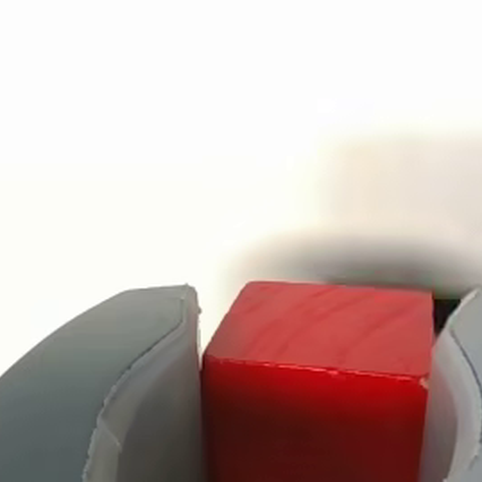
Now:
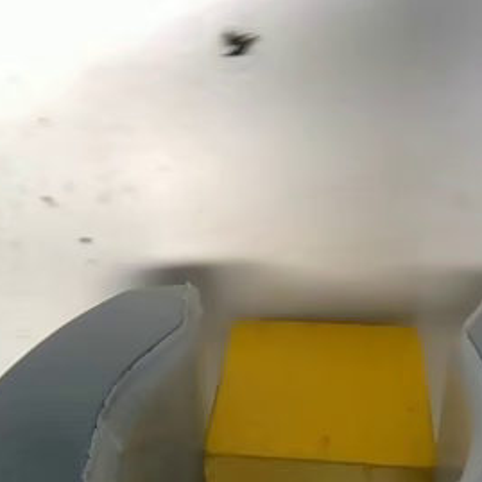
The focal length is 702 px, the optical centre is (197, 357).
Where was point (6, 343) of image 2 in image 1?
out of view
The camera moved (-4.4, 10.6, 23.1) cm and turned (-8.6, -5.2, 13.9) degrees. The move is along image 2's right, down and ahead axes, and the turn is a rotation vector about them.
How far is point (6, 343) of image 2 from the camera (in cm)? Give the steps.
In image 1: out of view, so can't triangulate
Depth by eye ≈ 17.2 cm
